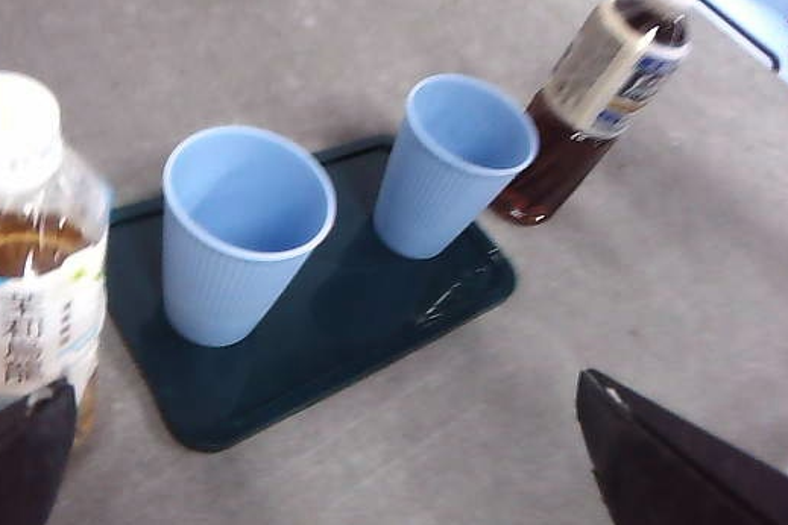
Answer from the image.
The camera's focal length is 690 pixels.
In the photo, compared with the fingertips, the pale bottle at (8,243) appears higher.
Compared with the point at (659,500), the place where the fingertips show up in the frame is higher.
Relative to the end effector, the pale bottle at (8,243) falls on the left.
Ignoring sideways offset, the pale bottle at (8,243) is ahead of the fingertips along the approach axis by 86 millimetres.
